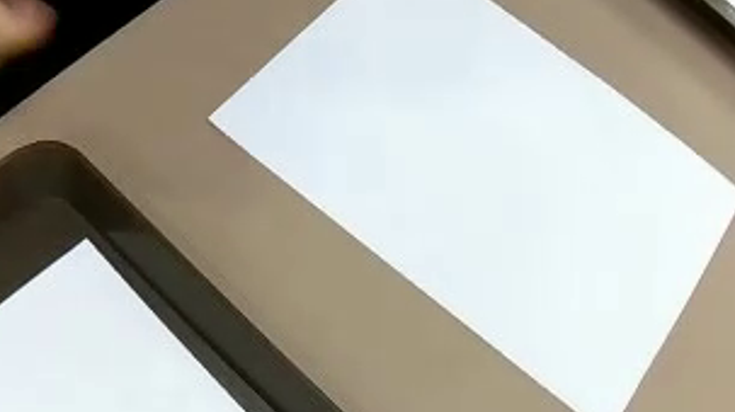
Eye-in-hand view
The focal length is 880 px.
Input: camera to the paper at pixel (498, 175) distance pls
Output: approximately 534 millimetres
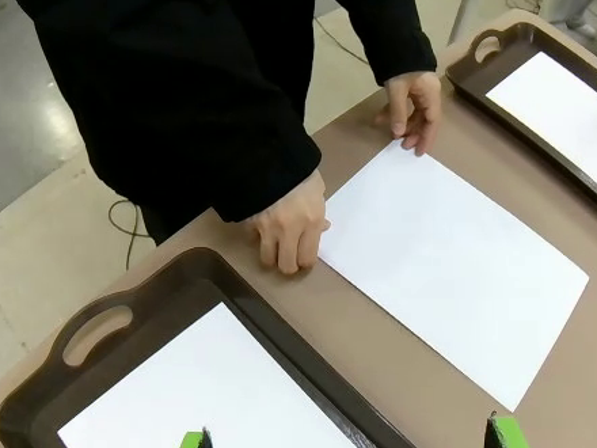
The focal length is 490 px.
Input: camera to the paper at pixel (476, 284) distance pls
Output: approximately 527 millimetres
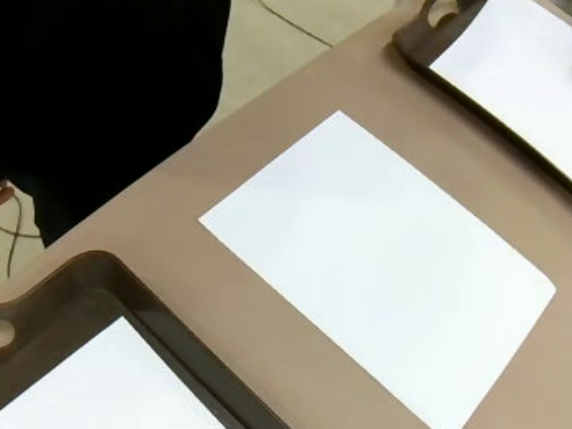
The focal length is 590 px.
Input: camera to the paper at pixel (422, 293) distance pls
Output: approximately 527 millimetres
